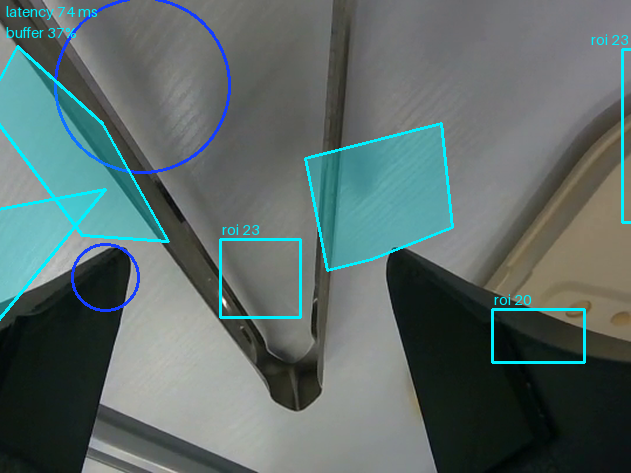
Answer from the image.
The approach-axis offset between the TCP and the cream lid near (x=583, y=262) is 0.01 m.
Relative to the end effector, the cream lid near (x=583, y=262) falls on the right.
